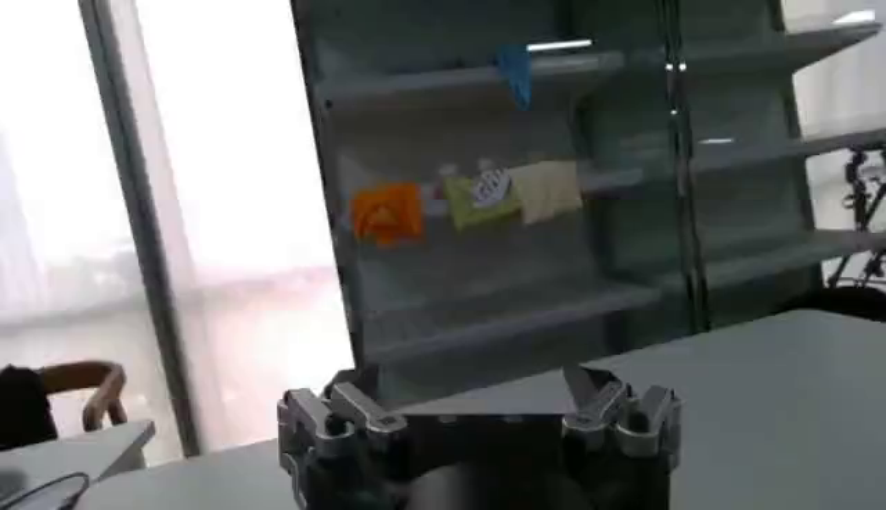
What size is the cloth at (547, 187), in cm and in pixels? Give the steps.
True size ≈ 15.6 cm
Endpoints: (540, 162), (556, 215)
Apparent size = √((556 - 540)² + (215 - 162)²) = 55 px
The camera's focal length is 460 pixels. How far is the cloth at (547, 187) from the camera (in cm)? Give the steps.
Distance = focal length · true size / apparent size = 460 · 15.6 / 55 = 130.5 cm
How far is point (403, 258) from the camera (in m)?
1.584
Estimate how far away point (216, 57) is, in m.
1.619
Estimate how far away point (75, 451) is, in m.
0.722
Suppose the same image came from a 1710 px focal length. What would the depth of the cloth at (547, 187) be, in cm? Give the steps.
Distance = focal length · true size / apparent size = 1710 · 15.6 / 55 = 485.0 cm
